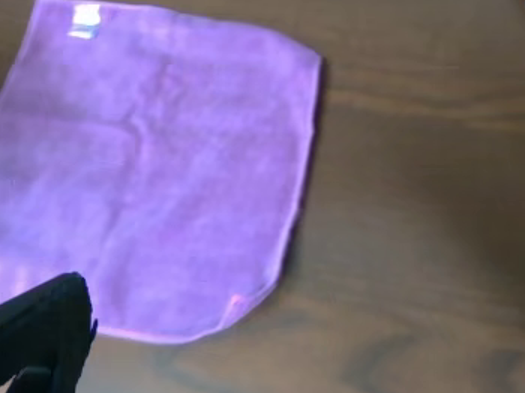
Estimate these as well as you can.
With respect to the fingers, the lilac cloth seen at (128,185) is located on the left.
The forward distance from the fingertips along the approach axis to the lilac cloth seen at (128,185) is 27.7 cm.
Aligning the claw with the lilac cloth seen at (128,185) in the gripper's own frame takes 16.3 cm to the left and 13.0 cm down.
